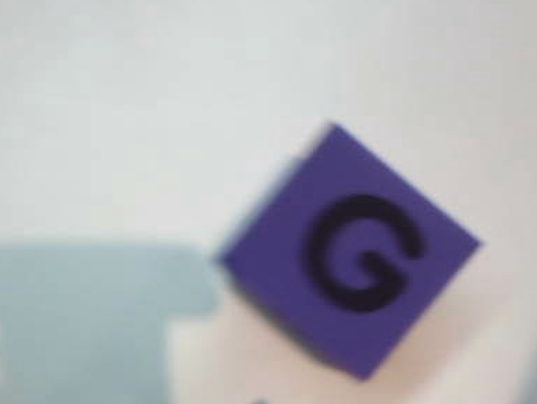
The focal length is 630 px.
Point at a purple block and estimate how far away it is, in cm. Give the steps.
Position in the image: (349, 254)
Opposite edges: (287, 326), (407, 182)
Size in pixels = √((407 - 287)² + (326 - 182)²) = 187 px
Actual size ≈ 4.5 cm
Distance = focal length × actual size / size in pixels = 630 × 4.5 / 187 = 15.2 cm
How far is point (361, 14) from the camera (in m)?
0.203
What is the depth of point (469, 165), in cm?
20.4
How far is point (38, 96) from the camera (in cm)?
20.2
